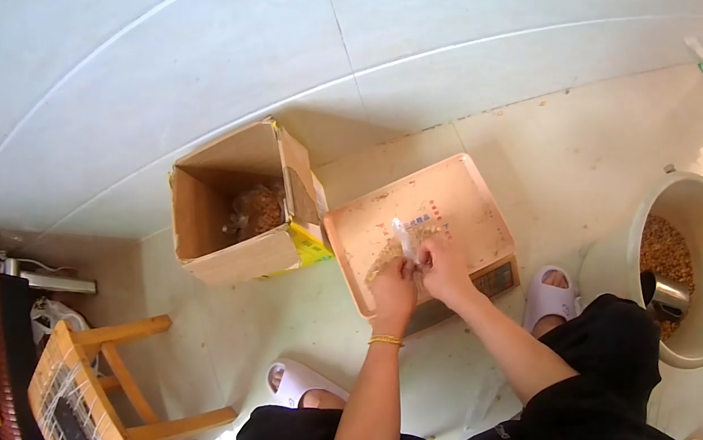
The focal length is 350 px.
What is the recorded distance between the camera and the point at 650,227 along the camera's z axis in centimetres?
53.6

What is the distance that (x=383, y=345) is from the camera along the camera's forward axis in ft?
1.488

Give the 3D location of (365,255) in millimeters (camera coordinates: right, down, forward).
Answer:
(28, 69, 682)

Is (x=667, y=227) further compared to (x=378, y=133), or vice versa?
(x=378, y=133)

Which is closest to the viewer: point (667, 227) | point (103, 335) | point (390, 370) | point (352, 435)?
point (352, 435)

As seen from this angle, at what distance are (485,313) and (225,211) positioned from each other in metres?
0.590

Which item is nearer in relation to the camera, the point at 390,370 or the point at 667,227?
the point at 390,370

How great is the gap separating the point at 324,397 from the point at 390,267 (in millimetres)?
343

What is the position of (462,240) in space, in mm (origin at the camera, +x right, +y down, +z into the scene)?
(217, 41, 660)

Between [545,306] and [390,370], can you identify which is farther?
[545,306]

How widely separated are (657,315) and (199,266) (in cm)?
85.3

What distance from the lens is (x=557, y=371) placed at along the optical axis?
0.319 meters

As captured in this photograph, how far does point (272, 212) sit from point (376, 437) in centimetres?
53.5

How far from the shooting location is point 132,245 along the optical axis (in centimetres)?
93.2

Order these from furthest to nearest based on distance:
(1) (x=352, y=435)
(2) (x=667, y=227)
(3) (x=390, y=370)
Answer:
1. (2) (x=667, y=227)
2. (3) (x=390, y=370)
3. (1) (x=352, y=435)

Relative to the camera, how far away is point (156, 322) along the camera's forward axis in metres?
0.809

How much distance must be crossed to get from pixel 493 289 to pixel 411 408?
337 mm

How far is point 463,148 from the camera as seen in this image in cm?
82.0

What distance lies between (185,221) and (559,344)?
65.3 centimetres

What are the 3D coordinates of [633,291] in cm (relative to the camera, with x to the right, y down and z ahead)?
(42.0, 11.2, 39.0)

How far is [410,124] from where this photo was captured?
0.803 metres

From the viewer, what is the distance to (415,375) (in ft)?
2.317

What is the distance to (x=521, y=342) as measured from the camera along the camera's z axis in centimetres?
37.1
